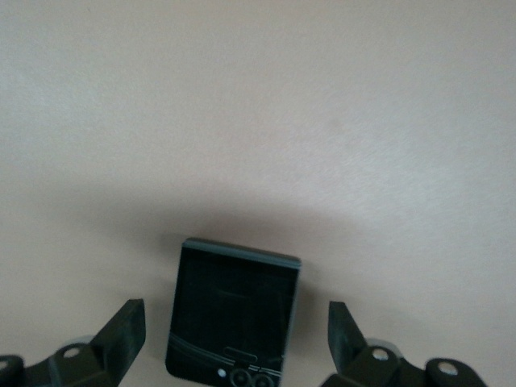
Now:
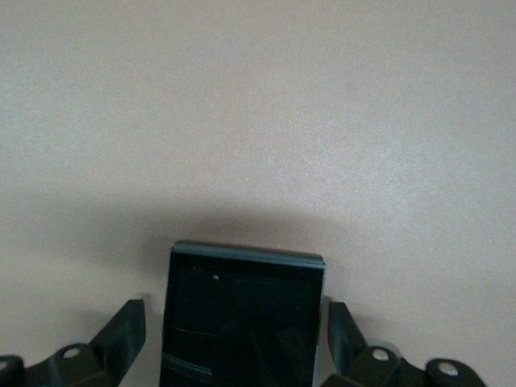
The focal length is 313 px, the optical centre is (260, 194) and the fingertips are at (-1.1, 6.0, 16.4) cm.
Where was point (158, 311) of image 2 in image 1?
[169, 295]
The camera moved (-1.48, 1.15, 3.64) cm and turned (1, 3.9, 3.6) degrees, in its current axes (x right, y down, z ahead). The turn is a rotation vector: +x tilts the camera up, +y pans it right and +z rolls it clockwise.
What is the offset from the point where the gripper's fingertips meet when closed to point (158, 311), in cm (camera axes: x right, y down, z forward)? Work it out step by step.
Same point in image 1: (169, 295)
Lens distortion: small
Without the rotation = (169, 295) rotated by (-1, -3.9, -3.6) degrees = (152, 310)
Disparity in x = 152 − 158 = -6 px, too small to triangulate
Depth ≈ 16.1 cm
Right of the camera = (x − centre x) × depth / focal length = (158 − 260) × 16.1 / 313 = -5.2 cm
Down from the camera = (y − centre y) × depth / focal length = (311 − 194) × 16.1 / 313 = 6.0 cm
Offset = (right, down, depth) − fingertips = (-5.2, 6.0, 16.1) − (-1.1, 6.0, 16.4) = (-4.1, 0.0, -0.3) cm
Between the fingers? maybe
